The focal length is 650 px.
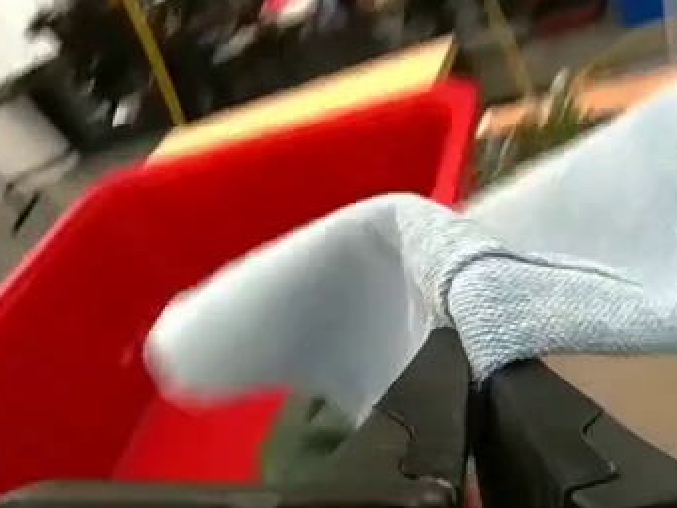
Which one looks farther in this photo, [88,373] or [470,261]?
[88,373]

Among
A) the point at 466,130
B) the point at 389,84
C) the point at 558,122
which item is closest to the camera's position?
the point at 466,130

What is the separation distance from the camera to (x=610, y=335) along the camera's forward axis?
102 mm

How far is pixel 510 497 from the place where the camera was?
0.247 feet

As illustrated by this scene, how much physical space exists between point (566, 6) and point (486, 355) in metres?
3.28

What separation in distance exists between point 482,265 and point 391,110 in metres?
0.46

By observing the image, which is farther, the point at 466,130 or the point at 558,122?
the point at 558,122

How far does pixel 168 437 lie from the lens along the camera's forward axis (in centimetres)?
61.4

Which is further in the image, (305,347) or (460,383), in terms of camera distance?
(305,347)

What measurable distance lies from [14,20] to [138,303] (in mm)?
2826

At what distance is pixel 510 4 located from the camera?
3054 millimetres

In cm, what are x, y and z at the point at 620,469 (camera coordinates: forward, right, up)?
(5.9, 2.7, -2.0)

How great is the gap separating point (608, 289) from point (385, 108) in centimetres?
46.5

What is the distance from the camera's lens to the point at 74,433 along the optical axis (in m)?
0.59

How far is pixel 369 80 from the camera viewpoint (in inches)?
46.44

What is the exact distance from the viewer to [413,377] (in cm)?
8.4

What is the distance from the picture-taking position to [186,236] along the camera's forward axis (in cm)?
68.6

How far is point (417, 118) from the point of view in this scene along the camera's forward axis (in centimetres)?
54.2

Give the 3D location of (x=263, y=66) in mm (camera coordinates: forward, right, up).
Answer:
(2370, -266, 681)

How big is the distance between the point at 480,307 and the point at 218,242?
601 millimetres

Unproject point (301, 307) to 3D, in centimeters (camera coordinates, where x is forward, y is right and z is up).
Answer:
(14.5, -0.8, -1.2)

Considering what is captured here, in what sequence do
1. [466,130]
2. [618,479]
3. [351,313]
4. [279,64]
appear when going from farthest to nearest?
[279,64], [466,130], [351,313], [618,479]

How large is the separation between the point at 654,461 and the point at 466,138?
419mm
